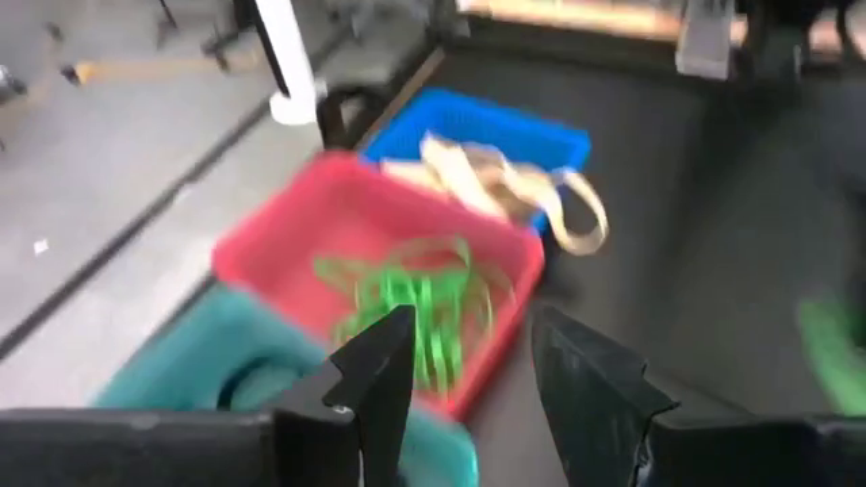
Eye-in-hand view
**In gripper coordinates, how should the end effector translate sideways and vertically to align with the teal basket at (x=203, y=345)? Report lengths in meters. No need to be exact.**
0.15 meters left, 0.09 meters down

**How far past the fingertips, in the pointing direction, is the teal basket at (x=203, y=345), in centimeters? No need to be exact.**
~13 centimeters

